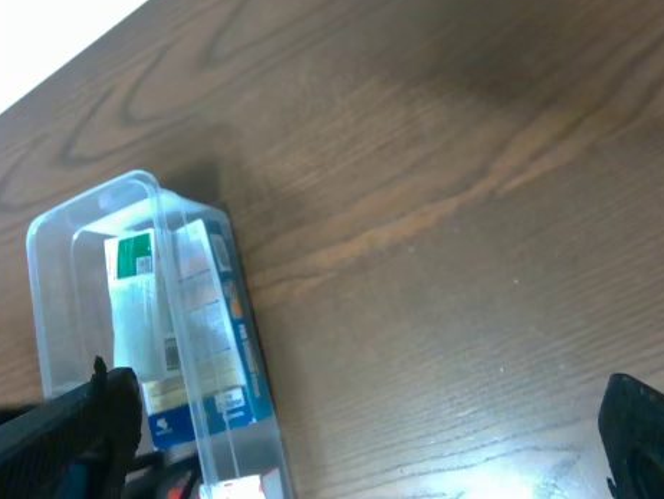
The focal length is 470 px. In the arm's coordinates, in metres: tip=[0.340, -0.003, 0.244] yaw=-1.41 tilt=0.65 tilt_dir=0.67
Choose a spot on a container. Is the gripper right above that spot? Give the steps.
Container: pixel (97, 226)
Spot straight below the gripper: (495, 330)
Offset right in the picture ≈ -0.315 m
Offset up in the picture ≈ 0.078 m
Picture right, in the arm's axes = (cos(yaw), sin(yaw)) = (cos(-1.41), sin(-1.41)) = (0.160, -0.987)
Picture up, in the arm's axes = (-sin(yaw), cos(yaw)) = (0.987, 0.160)
Move = offset right × picture right + offset up × picture up = -0.315 × (0.160, -0.987) + 0.078 × (0.987, 0.160) = (0.027, 0.323) m
Target = tip + move = (0.340, -0.003) + (0.027, 0.323) = (0.367, 0.320) m
Distance to move = √(0.027² + 0.323²) = 0.324 m
Lined up (within 0.02 m)? 0.324 ≥ 0.02, so no
